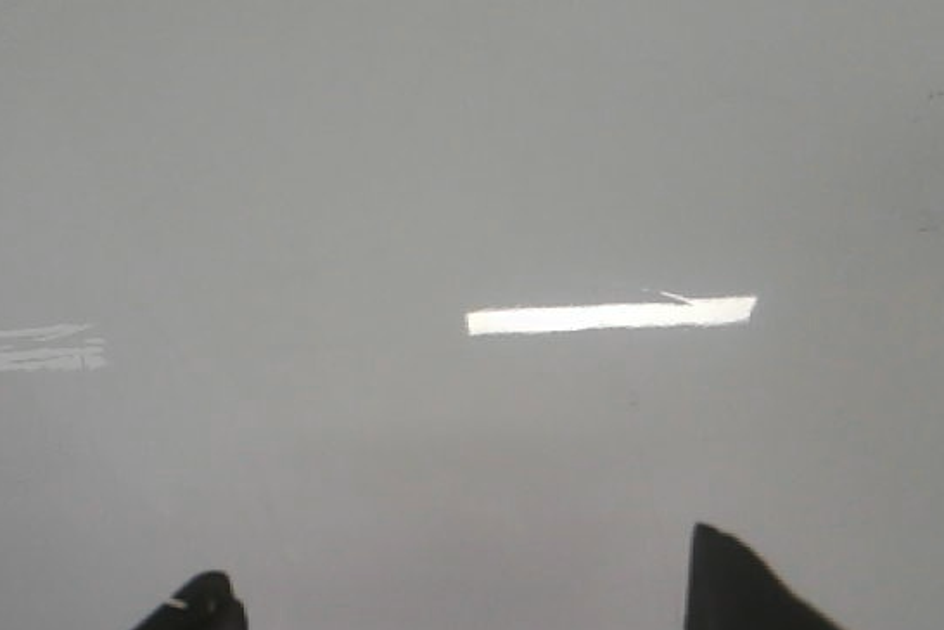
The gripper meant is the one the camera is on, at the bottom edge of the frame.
Give the vertical distance between the gripper's pointing direction and the board at pixel (424, 135) in the hand-mounted camera view. up 4.4 centimeters
gripper has to go left to reach the board at pixel (424, 135)? Return a boolean. true
Is the board at pixel (424, 135) still farther away than 20 centimeters along the line the tool tip is pointing? Return a boolean. true
